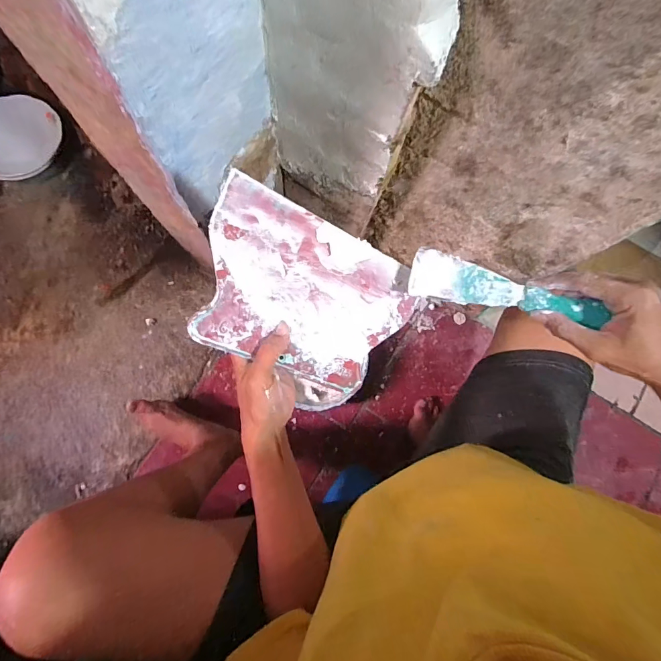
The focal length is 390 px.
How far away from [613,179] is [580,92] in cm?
10.1

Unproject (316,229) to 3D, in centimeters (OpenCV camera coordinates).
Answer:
(-1.2, -9.1, 34.6)

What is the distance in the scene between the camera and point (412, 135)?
19.19 inches

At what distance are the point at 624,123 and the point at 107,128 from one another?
48.8 centimetres

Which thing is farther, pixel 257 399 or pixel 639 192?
pixel 639 192

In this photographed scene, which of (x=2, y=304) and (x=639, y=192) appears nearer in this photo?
(x=639, y=192)

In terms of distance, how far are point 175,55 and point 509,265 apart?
0.520m

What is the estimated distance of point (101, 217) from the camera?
87.1 centimetres

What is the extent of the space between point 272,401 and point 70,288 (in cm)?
70.6

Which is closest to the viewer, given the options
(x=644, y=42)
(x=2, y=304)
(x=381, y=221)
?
(x=644, y=42)

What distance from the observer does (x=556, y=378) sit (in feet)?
1.773

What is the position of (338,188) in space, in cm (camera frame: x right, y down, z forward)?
(1.2, -22.3, 60.4)

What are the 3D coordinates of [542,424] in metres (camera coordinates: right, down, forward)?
(0.293, 0.130, 0.531)

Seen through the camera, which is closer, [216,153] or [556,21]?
[556,21]

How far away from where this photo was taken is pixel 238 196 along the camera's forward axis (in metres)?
0.315

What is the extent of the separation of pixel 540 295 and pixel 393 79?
0.249 meters

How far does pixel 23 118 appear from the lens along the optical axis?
83.3 cm

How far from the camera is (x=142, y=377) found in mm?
754

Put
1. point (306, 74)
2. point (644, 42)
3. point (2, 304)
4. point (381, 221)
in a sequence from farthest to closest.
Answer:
1. point (2, 304)
2. point (381, 221)
3. point (306, 74)
4. point (644, 42)

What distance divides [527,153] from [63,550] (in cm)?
59.5

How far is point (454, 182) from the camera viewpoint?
1.700ft

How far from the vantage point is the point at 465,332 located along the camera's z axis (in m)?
0.827

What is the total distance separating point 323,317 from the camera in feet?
1.213
